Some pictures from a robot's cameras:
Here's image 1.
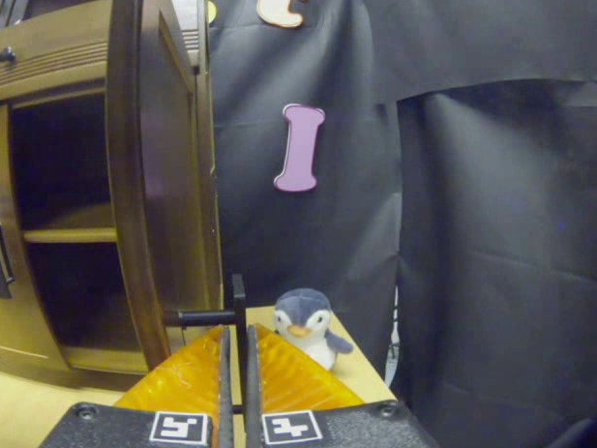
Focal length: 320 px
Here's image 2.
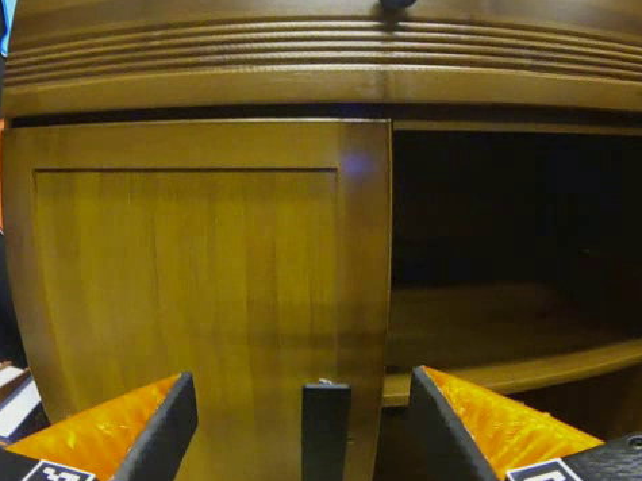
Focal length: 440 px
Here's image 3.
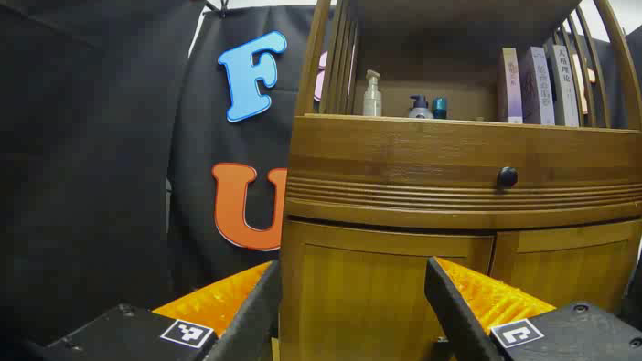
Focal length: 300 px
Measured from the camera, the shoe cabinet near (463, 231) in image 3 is 32.5 cm away.
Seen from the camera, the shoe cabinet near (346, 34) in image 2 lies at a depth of 22.6 cm.
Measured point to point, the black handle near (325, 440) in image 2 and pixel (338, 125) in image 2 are 25.3 cm apart.
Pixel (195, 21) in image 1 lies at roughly 28.6 cm from the camera.
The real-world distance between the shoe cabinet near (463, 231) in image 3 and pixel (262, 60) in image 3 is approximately 86.7 cm.
